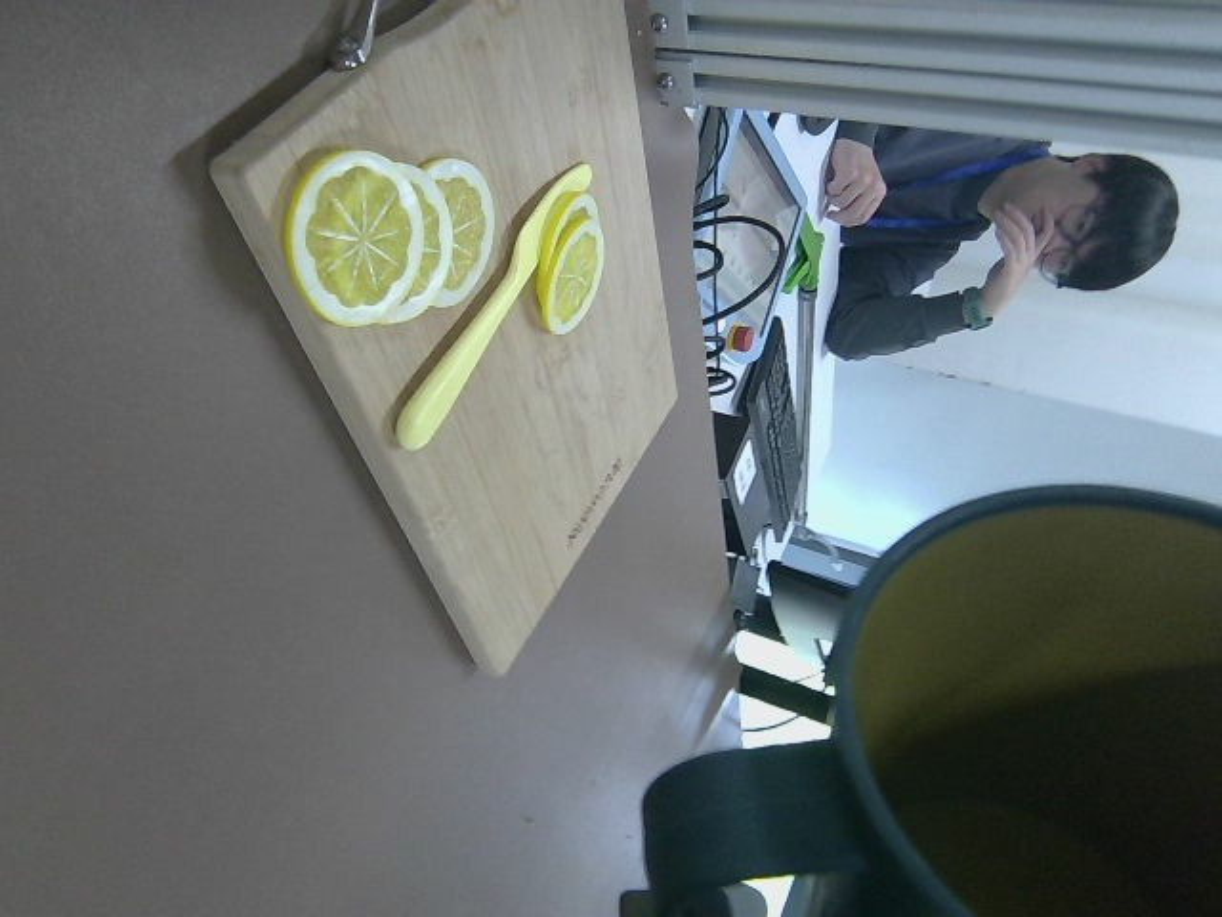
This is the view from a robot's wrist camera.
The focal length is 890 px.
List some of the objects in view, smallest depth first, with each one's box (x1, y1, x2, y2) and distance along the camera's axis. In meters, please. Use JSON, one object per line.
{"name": "lemon slice", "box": [284, 151, 424, 327], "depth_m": 0.299}
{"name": "lemon slice", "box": [380, 164, 453, 323], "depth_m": 0.340}
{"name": "lemon slice", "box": [424, 159, 495, 308], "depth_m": 0.352}
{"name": "yellow knife", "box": [395, 162, 592, 451], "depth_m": 0.361}
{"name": "lemon slice", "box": [538, 191, 600, 273], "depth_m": 0.413}
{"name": "lemon slice", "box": [537, 216, 605, 334], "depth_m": 0.433}
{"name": "wooden cutting board", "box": [212, 0, 676, 674], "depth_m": 0.474}
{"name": "black keyboard", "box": [745, 317, 802, 537], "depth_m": 1.210}
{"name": "green object", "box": [783, 214, 825, 292], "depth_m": 1.212}
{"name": "wristwatch", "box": [962, 287, 993, 331], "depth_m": 1.469}

